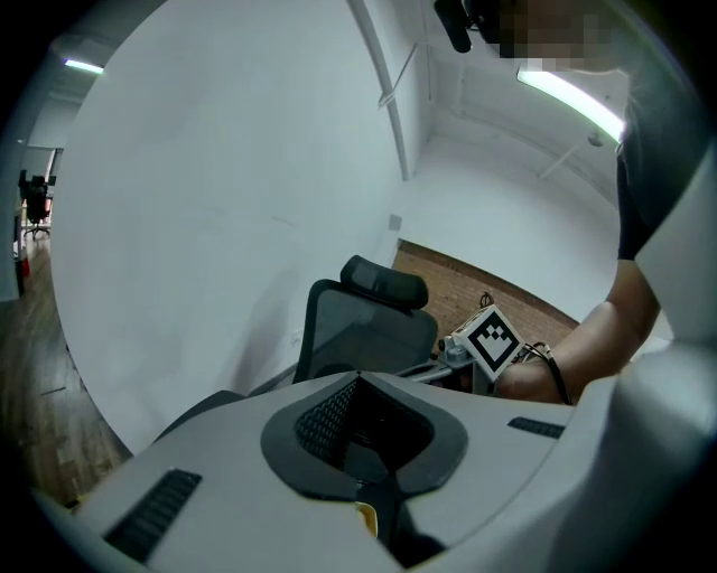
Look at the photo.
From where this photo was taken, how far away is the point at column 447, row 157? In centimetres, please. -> 174.1 cm from the camera.
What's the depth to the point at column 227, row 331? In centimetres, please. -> 56.4 cm or so.
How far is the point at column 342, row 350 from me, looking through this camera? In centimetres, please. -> Roughly 55.3 cm.
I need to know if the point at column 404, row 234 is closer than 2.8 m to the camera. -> yes
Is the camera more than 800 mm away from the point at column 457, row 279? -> yes
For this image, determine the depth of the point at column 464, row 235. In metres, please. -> Close to 1.830 m.
